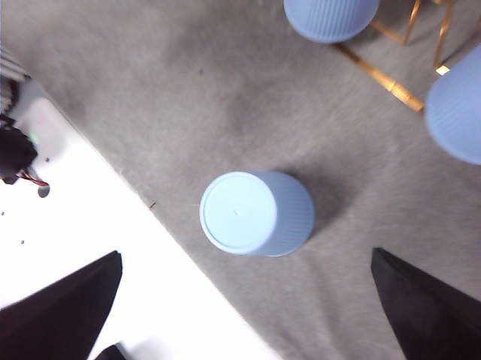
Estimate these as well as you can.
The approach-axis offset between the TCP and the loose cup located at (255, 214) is 9.8 cm.
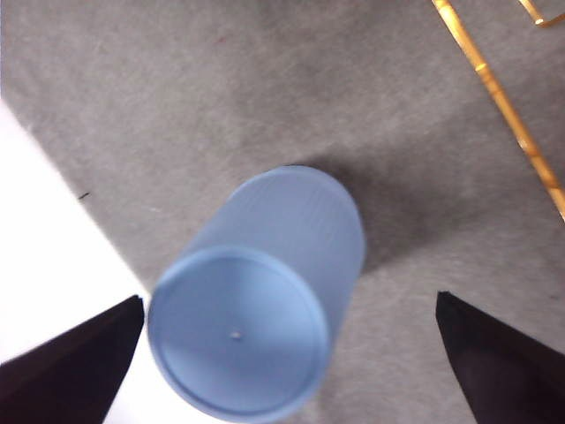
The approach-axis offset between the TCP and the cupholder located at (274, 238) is 1.1 cm.
